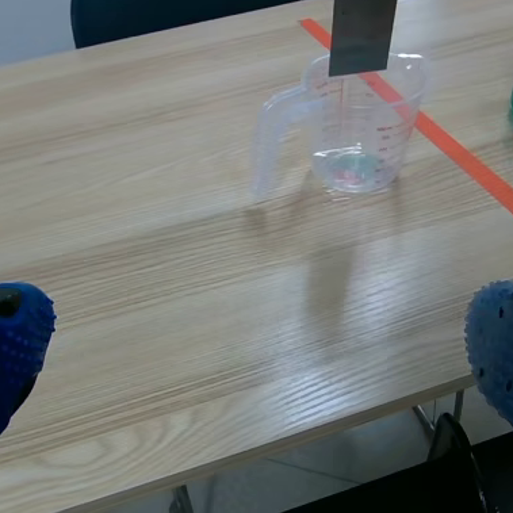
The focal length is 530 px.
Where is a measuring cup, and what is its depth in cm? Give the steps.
Pixel: (359, 115)
Edges: (257, 127), (413, 124)
Size in the image = √((413 - 257)² + (127 - 124)²) = 156 px
Physical size ≈ 11.4 cm
Depth = focal length × physical size / size in the image = 530 × 11.4 / 156 = 38.7 cm
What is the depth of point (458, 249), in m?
0.380
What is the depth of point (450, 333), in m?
0.332
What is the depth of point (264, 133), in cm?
39.7
